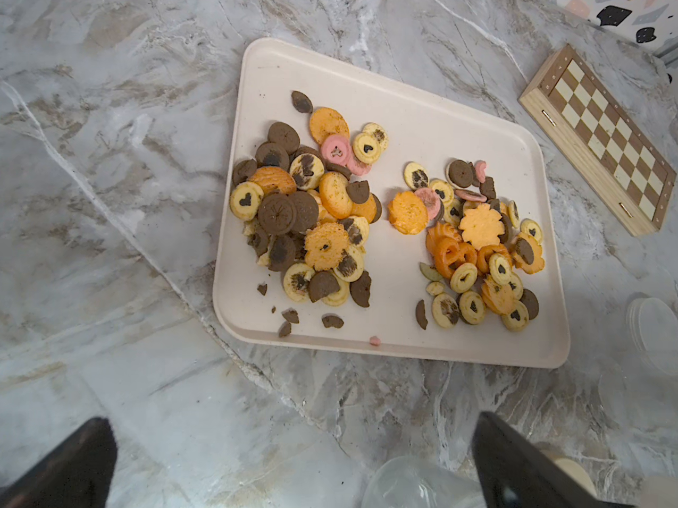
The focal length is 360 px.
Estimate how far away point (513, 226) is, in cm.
39.7
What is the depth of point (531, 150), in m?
0.45
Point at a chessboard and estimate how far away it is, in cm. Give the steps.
Location: (575, 110)
Endpoints: (540, 68), (664, 216)
Apparent size = √((664 − 540)² + (216 − 68)²) = 193 px
Real size ≈ 24.8 cm
Depth = focal length × real size ÷ apparent size = 360 × 24.8 ÷ 193 = 46.3 cm
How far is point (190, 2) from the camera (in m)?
0.34
